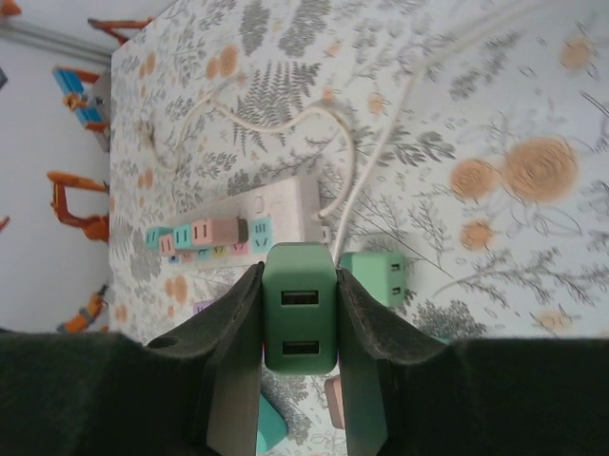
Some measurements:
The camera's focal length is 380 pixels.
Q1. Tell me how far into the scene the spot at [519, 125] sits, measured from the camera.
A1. Approximately 234 mm

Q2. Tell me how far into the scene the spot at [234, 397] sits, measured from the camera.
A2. Approximately 73 mm

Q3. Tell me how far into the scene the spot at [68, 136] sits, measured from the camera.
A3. Approximately 837 mm

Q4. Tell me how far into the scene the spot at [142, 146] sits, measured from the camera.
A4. Approximately 691 mm

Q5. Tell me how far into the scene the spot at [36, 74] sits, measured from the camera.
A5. Approximately 788 mm

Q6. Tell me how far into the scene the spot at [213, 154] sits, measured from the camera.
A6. Approximately 505 mm

